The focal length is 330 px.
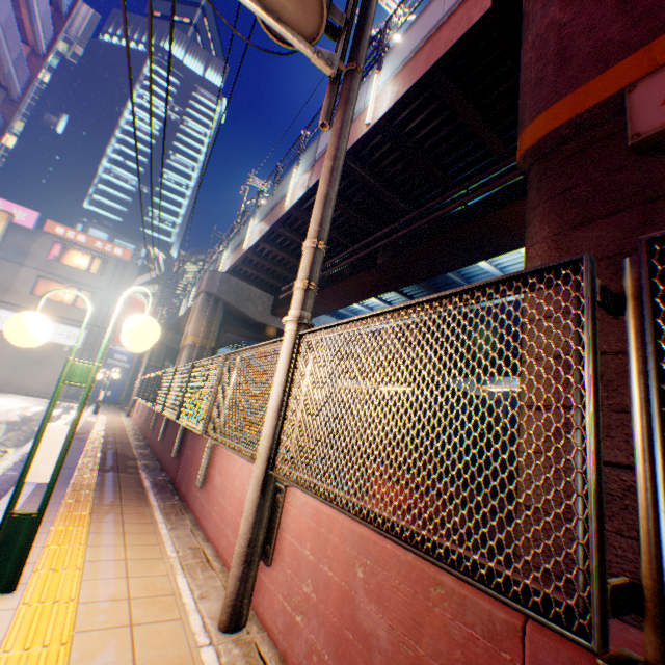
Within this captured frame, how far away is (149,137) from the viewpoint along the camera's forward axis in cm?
5706

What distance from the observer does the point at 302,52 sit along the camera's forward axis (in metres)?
3.54

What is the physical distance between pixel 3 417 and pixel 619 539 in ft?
53.6

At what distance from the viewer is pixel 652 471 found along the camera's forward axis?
101 centimetres

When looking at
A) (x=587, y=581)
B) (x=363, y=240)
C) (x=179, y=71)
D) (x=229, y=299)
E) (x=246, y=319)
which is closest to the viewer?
(x=587, y=581)

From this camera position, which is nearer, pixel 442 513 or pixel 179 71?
pixel 442 513

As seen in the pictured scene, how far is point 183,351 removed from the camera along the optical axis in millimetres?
20219

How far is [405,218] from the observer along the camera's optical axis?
1170 cm

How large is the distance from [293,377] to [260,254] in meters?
16.2

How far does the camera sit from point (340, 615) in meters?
1.88

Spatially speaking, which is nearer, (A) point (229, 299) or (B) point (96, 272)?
(A) point (229, 299)

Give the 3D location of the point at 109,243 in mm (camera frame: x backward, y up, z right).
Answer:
(-27578, 7369, -18486)

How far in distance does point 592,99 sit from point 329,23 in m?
2.97

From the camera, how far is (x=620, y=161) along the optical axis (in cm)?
279

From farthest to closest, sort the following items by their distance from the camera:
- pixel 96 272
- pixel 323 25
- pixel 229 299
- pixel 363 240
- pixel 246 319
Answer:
pixel 96 272 → pixel 246 319 → pixel 229 299 → pixel 363 240 → pixel 323 25

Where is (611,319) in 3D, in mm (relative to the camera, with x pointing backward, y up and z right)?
(-2514, 98, 2109)

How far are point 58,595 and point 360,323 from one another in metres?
2.94

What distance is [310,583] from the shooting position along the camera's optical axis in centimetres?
217

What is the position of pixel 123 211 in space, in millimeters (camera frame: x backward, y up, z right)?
(-53438, 19455, -33649)

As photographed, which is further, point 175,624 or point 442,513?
point 175,624

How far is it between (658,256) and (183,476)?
636 centimetres

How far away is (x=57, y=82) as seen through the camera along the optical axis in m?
50.8

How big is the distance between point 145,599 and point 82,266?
31.7 metres
